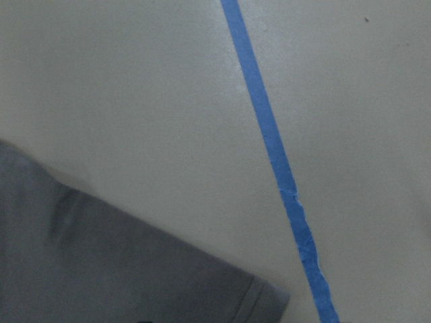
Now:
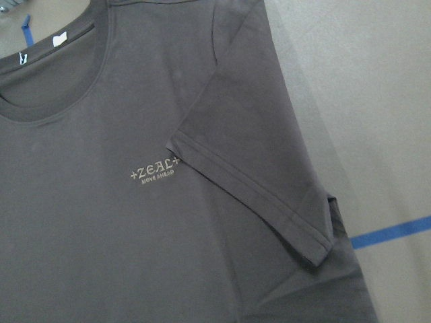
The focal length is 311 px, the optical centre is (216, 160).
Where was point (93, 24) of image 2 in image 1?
out of view
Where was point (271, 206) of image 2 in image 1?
out of view
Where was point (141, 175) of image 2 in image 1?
out of view
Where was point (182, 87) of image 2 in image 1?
out of view
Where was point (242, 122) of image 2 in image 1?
out of view
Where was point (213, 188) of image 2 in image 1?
out of view
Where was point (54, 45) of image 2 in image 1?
out of view
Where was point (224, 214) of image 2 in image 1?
out of view
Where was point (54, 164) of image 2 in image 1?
out of view
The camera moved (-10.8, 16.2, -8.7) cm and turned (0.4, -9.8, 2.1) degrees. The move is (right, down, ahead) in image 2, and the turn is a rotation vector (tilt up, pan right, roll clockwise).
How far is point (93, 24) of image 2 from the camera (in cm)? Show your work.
In image 1: out of view, so can't triangulate
Depth by eye ~ 35.0 cm
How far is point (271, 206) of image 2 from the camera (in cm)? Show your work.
In image 1: out of view, so can't triangulate
Depth by eye ~ 27.1 cm
